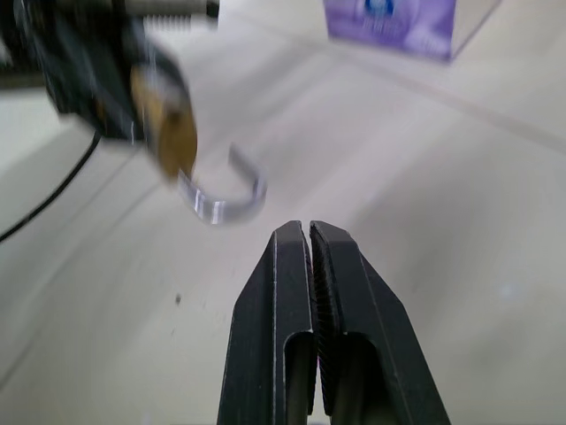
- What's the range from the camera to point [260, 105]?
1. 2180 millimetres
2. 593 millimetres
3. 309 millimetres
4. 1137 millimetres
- 3. 309 millimetres
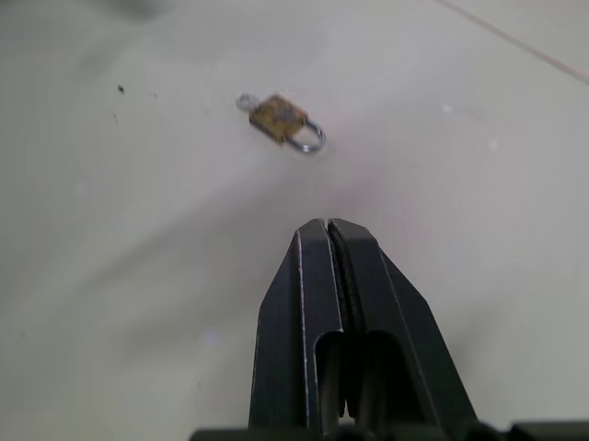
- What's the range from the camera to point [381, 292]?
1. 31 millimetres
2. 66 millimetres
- 2. 66 millimetres
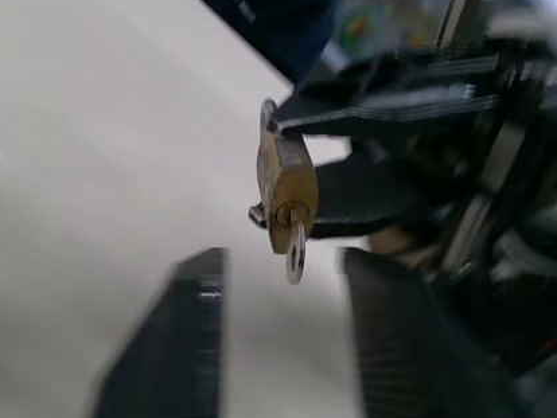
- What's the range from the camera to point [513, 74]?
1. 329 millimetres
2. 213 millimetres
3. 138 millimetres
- 3. 138 millimetres
